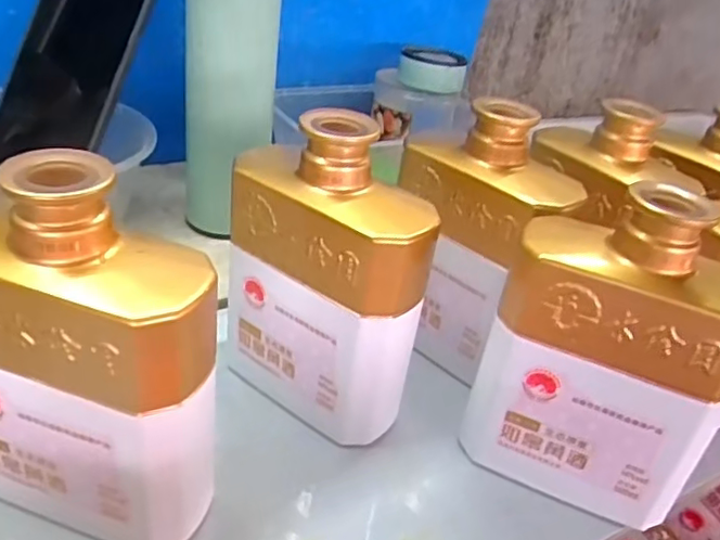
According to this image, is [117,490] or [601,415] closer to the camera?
[117,490]

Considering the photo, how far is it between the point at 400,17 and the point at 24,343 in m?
0.54

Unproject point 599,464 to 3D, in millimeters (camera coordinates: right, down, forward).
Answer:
(119, 97, 326)

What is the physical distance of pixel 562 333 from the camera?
302mm

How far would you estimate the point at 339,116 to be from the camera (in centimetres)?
30.9

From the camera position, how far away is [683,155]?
0.46m

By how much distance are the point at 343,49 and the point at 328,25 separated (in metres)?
0.03

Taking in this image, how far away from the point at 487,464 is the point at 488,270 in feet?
0.35

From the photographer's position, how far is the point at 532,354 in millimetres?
313

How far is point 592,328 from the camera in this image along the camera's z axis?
295mm

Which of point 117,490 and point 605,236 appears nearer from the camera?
point 117,490

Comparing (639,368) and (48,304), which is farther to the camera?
(639,368)

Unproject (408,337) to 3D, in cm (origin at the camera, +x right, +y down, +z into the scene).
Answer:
(2.5, 3.5, 33.9)

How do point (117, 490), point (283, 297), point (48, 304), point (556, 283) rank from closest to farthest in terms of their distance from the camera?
point (48, 304) < point (117, 490) < point (556, 283) < point (283, 297)

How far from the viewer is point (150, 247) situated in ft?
0.81

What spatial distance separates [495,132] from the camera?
0.37m

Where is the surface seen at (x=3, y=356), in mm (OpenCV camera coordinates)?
(-134, 32, 242)

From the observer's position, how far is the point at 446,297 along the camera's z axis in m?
0.40

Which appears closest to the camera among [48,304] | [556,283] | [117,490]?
[48,304]

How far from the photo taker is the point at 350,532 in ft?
1.03

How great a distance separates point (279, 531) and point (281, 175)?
0.17 meters

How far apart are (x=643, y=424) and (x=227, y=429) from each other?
0.21m

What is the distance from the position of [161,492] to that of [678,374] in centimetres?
22.8
